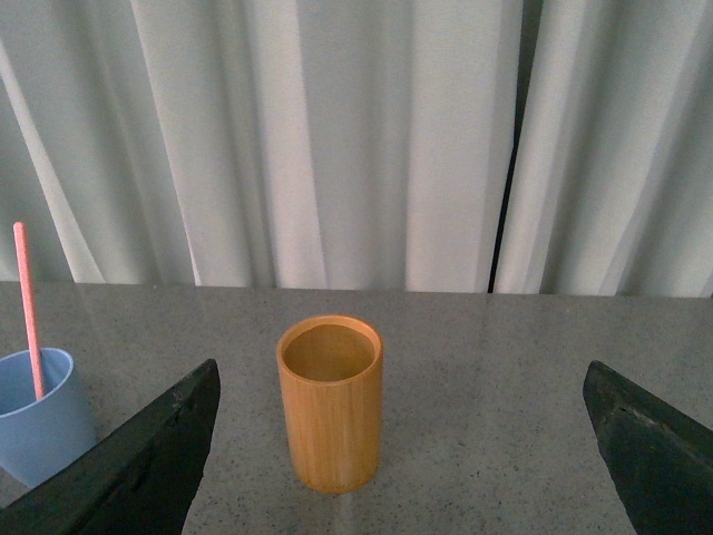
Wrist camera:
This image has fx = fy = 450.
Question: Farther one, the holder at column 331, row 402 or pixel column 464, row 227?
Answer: Pixel column 464, row 227

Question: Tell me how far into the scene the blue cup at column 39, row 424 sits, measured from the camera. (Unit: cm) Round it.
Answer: 33 centimetres

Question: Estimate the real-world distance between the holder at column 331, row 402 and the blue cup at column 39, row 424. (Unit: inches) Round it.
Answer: 9 inches

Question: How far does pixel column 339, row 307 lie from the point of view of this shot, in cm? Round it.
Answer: 61 centimetres

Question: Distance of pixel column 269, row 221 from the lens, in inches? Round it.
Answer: 25 inches

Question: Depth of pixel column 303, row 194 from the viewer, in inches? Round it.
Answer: 23 inches

